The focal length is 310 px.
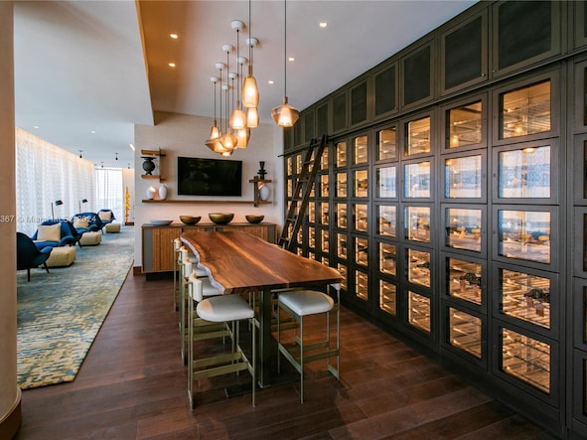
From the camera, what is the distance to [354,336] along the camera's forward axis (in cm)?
328

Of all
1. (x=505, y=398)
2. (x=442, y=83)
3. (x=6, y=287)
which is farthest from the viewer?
(x=442, y=83)

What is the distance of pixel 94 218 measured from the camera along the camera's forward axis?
10915 millimetres

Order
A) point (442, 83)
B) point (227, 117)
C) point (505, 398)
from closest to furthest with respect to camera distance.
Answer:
point (505, 398) → point (442, 83) → point (227, 117)

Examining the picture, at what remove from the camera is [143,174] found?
572 centimetres

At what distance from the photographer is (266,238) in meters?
6.15

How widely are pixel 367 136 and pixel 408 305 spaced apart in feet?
6.51

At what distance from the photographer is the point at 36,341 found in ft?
9.73

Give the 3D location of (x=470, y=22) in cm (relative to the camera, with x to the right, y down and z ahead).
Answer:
(141, -158, 250)

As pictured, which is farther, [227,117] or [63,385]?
[227,117]

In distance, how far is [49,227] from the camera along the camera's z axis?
21.4 feet

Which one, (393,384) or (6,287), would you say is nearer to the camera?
(6,287)

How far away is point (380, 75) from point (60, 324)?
14.9ft

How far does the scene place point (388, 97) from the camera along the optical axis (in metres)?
3.36

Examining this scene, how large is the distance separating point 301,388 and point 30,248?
16.7ft

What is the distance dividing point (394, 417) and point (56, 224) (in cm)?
758

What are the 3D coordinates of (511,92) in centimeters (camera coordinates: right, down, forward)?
(158, -92, 227)

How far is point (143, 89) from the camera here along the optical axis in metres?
3.97

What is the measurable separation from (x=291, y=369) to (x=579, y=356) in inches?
74.9

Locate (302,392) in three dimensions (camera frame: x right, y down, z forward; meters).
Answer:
(0.06, 1.21, 2.17)

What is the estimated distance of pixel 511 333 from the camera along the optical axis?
7.43 ft

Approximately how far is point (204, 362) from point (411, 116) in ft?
9.43

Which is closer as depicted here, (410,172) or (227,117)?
(410,172)
